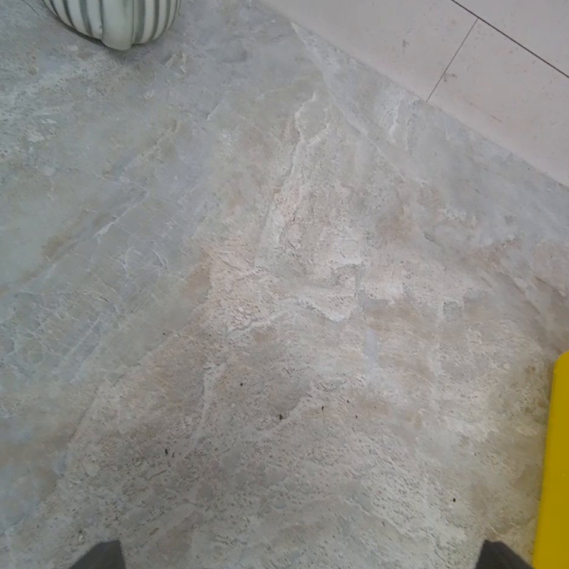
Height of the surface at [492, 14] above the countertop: 0.081 m
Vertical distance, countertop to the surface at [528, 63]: 0.066 m
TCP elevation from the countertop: 0.095 m
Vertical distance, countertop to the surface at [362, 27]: 0.020 m
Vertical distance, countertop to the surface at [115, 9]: 0.037 m
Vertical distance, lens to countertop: 0.195 m
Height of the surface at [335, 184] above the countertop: 0.000 m
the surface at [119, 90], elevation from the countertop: 0.000 m
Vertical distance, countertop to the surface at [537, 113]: 0.036 m
